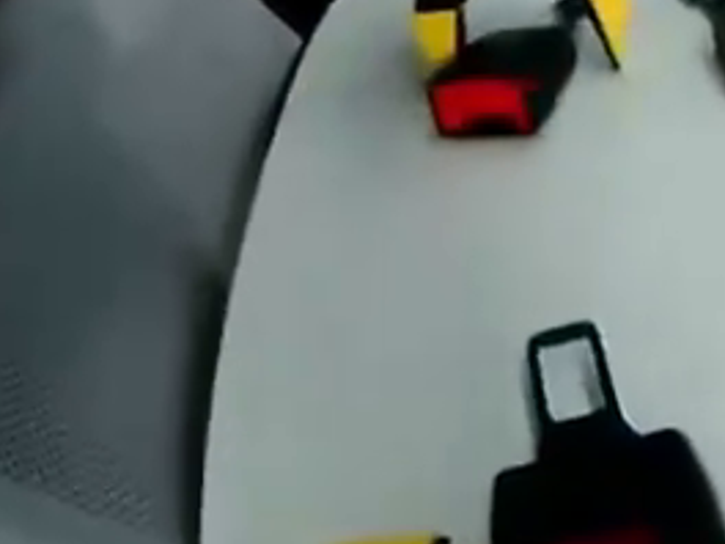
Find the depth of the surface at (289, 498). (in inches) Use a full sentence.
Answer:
From where the picture was taken, the surface at (289, 498) is about 6.7 inches away.
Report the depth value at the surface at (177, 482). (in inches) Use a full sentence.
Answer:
The distance from the camera to the surface at (177, 482) is 8.0 inches.
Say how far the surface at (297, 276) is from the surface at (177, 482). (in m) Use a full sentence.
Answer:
As the crow flies, the surface at (297, 276) to the surface at (177, 482) is 0.095 meters.
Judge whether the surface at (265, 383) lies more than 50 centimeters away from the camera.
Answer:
no
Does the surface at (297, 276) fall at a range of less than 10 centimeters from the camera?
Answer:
no
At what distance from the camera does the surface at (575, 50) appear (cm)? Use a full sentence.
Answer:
From the viewpoint of this photo, the surface at (575, 50) is 25.5 centimeters away.
